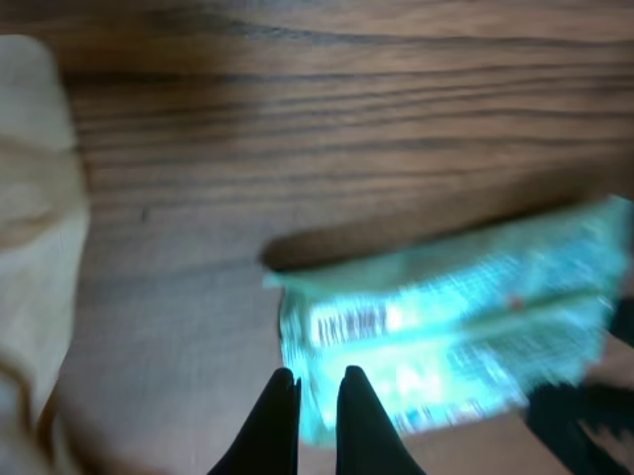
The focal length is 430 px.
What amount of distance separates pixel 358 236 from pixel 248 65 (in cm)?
6.2

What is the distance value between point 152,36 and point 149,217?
0.154 feet

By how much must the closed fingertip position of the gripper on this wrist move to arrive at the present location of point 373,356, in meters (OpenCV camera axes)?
(0.020, 0.005, 0.044)

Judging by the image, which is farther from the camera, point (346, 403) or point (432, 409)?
point (432, 409)

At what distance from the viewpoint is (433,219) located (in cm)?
14.5

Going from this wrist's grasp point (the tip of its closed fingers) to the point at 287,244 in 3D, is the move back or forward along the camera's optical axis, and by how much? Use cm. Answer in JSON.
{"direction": "forward", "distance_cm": 4.1}

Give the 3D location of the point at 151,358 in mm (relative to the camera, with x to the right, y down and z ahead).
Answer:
(-55, 40, 142)

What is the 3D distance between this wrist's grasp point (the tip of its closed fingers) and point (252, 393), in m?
0.073

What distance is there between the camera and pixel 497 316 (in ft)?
0.472

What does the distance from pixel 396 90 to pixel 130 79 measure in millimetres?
71

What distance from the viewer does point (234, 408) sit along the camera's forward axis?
6.34 inches

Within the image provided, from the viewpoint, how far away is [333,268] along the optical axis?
141 millimetres

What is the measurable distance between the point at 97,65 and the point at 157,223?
4.3 cm

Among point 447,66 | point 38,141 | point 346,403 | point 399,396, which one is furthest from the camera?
point 399,396

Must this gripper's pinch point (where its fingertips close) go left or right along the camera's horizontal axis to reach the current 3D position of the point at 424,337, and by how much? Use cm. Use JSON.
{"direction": "right", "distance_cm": 3.7}

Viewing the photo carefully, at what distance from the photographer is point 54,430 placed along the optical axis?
14.4 centimetres

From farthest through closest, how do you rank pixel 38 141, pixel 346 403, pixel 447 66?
pixel 447 66 → pixel 38 141 → pixel 346 403

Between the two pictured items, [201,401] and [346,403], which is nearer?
[346,403]

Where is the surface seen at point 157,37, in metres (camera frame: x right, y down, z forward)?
(-0.038, -0.048, 0.102)

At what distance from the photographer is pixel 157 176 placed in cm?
11.6

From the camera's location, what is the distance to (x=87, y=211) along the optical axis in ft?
0.378

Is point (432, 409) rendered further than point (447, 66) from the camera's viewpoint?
Yes

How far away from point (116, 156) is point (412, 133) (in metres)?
0.084

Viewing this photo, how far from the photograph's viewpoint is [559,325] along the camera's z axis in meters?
0.150

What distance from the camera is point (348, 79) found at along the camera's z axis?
11.8 centimetres

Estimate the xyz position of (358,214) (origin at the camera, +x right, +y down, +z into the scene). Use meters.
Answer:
(0.013, -0.007, 0.137)

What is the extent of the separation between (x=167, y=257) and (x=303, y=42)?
2.82 inches
